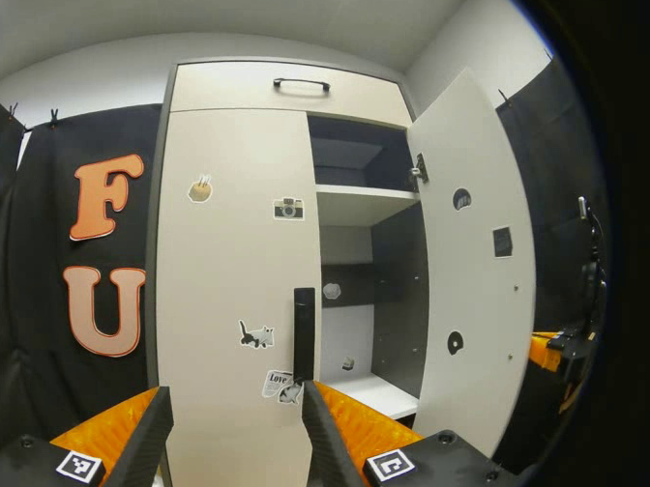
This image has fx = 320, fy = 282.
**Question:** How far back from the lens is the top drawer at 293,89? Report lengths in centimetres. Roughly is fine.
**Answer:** 53 centimetres

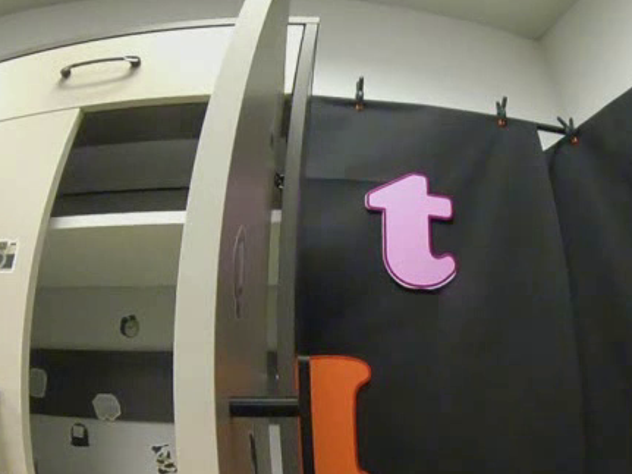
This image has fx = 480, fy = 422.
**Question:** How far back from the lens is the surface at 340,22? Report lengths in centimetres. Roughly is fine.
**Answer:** 185 centimetres

